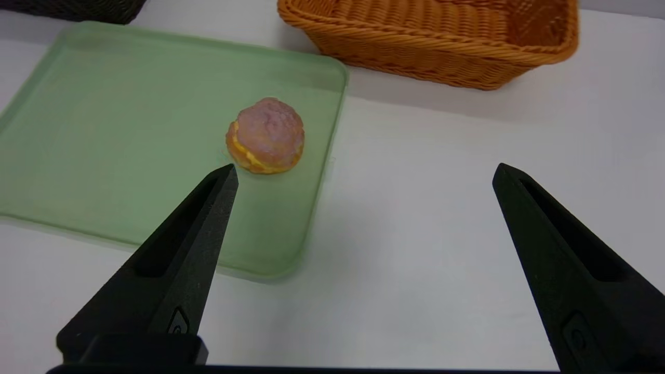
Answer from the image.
Input: How far is the bun located at (265, 134) from me, looking through this camera?
a) 319 millimetres b) 590 millimetres c) 172 millimetres
Output: a)
Input: Out of the point at (304, 169) and the point at (150, 76), which is closer in?
a) the point at (150, 76) b) the point at (304, 169)
Output: b)
Input: Check: the green tray located at (103, 130) nearer than 900 millimetres to camera?
a) Yes b) No
Output: a)
Input: Which sits in front relative to the camera, the point at (22, 327) or the point at (510, 114)?
a) the point at (22, 327) b) the point at (510, 114)
Output: a)
Input: How far back from the lens is the point at (432, 120)?
a) 121 millimetres b) 178 millimetres c) 383 millimetres d) 261 millimetres
Output: c)
Input: Judging from the image, how far is the bun located at (265, 134) from the green tray located at (103, 130)?
a) 211 millimetres b) 134 millimetres
Output: a)
Input: The point at (418, 180) is how far from the camera?
a) 53 millimetres b) 100 millimetres c) 188 millimetres d) 354 millimetres
Output: d)
